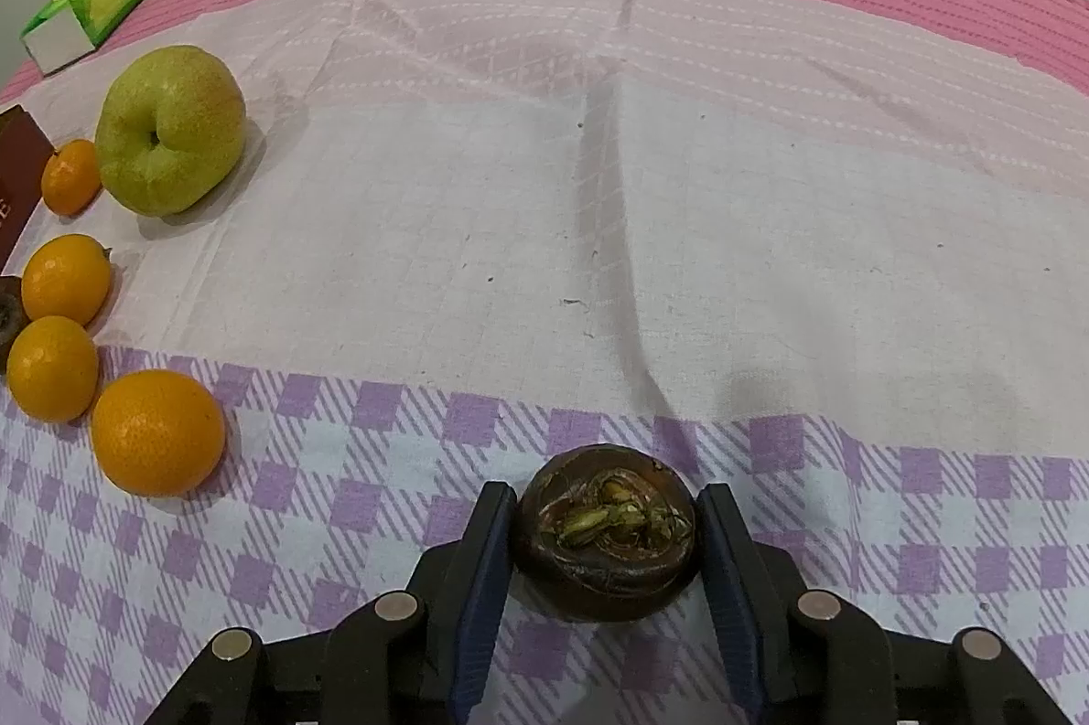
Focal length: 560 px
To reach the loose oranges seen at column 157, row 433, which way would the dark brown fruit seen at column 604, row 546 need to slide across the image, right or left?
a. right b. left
b
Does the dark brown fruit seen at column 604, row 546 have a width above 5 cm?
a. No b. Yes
a
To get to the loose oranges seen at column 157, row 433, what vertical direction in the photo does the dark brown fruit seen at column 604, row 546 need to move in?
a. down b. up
b
